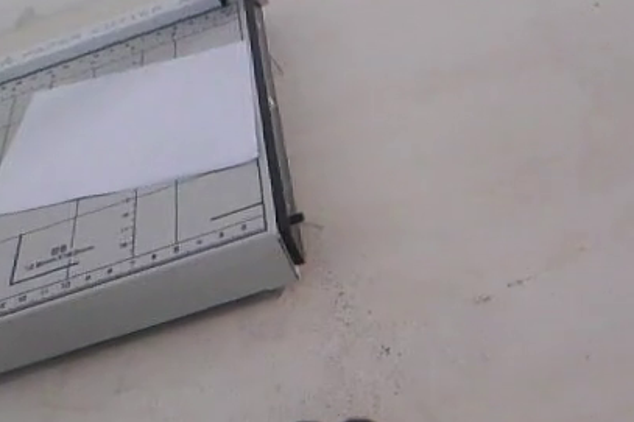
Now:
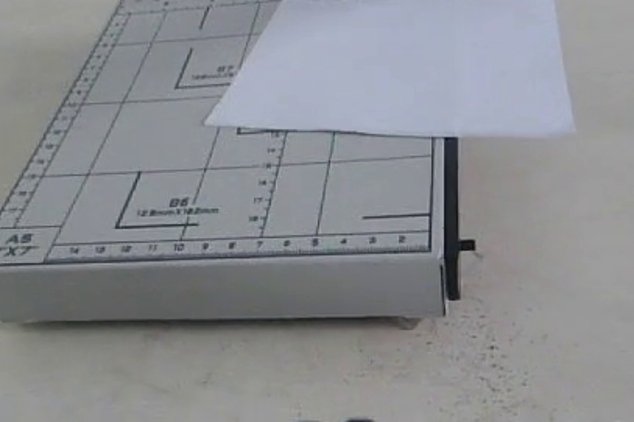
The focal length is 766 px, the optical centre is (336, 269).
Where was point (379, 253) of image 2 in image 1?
[228, 243]
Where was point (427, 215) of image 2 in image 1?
[260, 203]
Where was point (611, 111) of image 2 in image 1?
[402, 84]
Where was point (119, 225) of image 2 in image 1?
[12, 281]
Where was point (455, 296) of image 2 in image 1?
[299, 261]
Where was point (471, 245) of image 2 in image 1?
[299, 217]
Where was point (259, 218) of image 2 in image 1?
[128, 243]
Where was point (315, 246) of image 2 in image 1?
[177, 252]
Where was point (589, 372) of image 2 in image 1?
[416, 290]
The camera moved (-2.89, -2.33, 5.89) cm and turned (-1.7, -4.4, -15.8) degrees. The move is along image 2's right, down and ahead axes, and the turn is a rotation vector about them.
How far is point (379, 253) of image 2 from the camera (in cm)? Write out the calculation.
Match in image 1: (228, 243)
Lens distortion: small
With the camera's turn undone = (228, 243) rotated by (1.7, 4.4, 15.8) degrees = (301, 201)
Shift in x = 301 - 379 = -78 px
Pixels from centre = 301 - 336 = -35 px
Depth = (focal length * move right - pixels from centre * move ahead) / shift = (766 * (-2.89) - (-35) * 5.89) / (-78) = (-2213.74 - (-206.15)) / (-78) = -2007.59 / (-78) = 25.7 cm
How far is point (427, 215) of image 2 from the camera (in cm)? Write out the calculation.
Match in image 1: (260, 203)
Lens distortion: small
With the camera's turn undone = (260, 203) rotated by (1.7, 4.4, 15.8) degrees = (342, 170)
Shift in x = 342 - 427 = -85 px
Pixels from centre = 342 - 336 = 6 px
Depth = (focal length * move right - pixels from centre * move ahead) / shift = (766 * (-2.89) - 6 * 5.89) / (-85) = (-2213.74 - 35.34) / (-85) = -2249.08 / (-85) = 26.5 cm
